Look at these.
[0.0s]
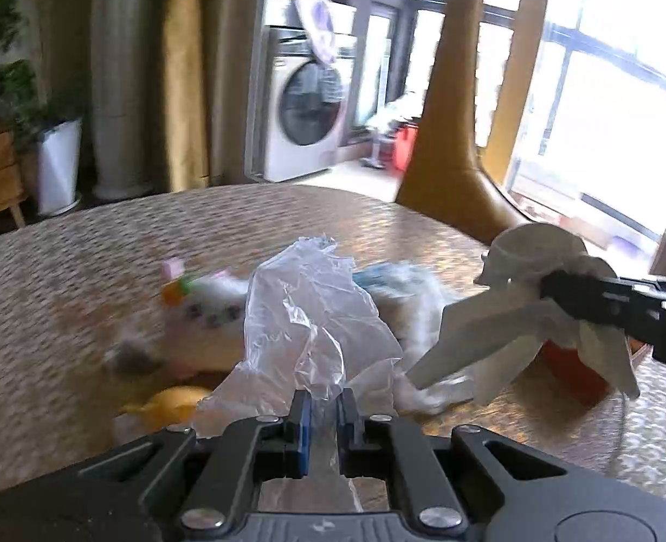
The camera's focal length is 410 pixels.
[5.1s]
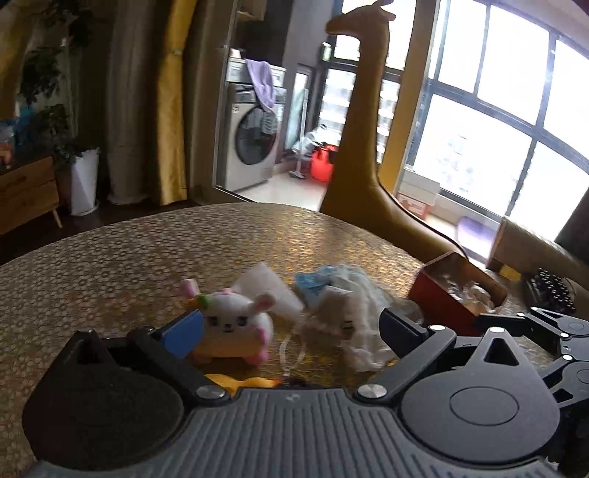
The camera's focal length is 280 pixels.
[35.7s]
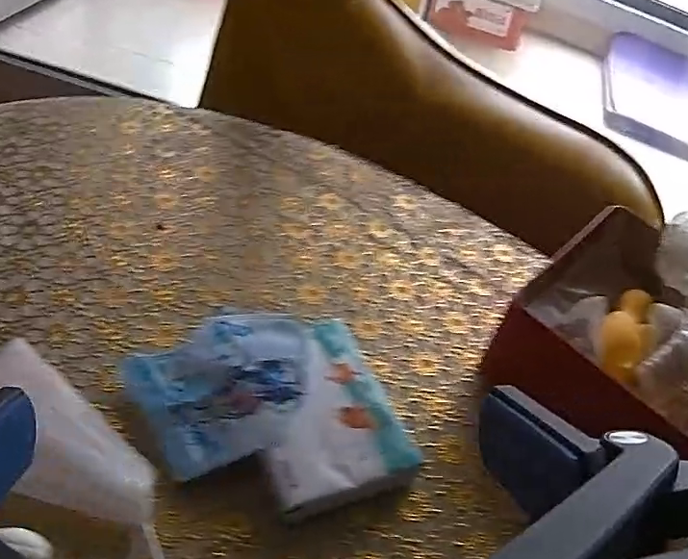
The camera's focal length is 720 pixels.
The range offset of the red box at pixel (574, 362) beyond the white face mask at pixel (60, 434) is 7.1 centimeters.
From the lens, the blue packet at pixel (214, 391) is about 39.3 centimeters away.
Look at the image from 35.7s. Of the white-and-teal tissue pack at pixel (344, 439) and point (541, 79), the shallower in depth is the white-and-teal tissue pack at pixel (344, 439).
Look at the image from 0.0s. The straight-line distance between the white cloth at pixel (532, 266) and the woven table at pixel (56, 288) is 52.3 centimeters.
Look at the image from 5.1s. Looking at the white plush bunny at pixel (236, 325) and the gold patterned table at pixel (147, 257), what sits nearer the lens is the white plush bunny.
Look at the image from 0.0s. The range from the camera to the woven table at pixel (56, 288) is 43.7 centimeters.
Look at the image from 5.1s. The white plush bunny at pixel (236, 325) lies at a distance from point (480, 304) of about 45.6 centimeters.
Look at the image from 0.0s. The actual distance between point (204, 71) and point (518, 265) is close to 167.4 centimeters.
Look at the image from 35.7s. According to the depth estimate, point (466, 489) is 40.4 centimeters from the camera.
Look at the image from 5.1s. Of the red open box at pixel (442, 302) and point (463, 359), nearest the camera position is point (463, 359).
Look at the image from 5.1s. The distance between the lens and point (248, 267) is 51.4 centimeters.
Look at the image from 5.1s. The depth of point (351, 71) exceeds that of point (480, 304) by 189.7 centimeters.
